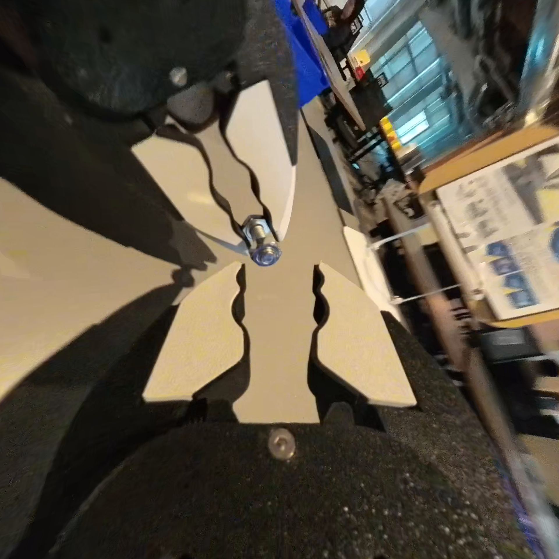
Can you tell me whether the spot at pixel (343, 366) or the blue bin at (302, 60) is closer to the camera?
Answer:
spot at pixel (343, 366)
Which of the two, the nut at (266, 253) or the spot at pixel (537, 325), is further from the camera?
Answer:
spot at pixel (537, 325)
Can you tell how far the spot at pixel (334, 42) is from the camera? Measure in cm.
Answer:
349.4
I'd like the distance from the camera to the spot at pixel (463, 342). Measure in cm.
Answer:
184.8
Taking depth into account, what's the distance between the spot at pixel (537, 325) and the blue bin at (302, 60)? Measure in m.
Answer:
5.511
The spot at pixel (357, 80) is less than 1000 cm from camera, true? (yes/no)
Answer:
Yes
